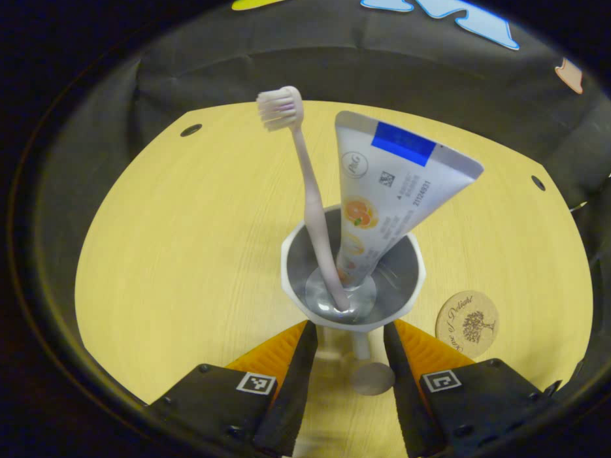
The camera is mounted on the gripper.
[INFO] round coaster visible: YES
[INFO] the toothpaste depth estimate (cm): 7.6
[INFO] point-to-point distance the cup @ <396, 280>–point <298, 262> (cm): 7.2
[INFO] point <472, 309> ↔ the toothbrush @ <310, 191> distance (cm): 24.1
